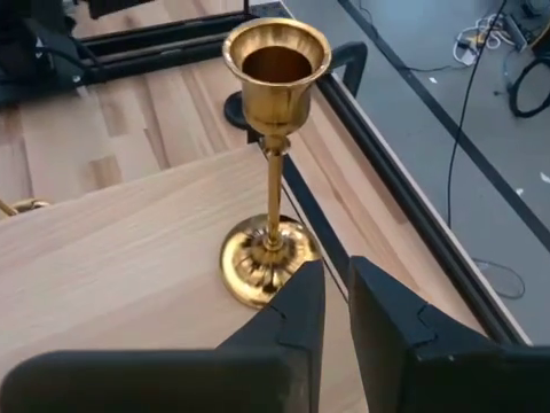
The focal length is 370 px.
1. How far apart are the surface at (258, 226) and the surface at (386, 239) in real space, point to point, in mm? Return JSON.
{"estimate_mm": 230}
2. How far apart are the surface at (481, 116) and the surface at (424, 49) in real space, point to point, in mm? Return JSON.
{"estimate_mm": 524}
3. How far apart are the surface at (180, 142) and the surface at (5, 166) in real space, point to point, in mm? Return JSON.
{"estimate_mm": 198}
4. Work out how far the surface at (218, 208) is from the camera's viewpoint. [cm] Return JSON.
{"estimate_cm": 26.7}
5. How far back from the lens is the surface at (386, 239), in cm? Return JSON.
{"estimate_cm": 42.6}
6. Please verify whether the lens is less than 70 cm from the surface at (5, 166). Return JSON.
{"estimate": true}
